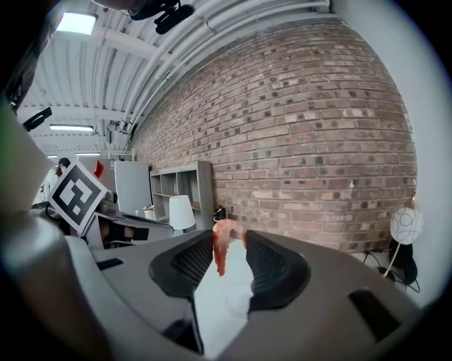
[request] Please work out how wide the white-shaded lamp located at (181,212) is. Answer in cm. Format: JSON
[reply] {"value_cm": 13.4}
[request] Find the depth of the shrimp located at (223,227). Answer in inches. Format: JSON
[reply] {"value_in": 4.4}
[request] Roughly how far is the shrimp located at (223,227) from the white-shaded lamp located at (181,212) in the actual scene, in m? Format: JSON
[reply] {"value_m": 0.525}
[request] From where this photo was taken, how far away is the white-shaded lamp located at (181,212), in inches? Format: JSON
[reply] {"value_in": 21.6}
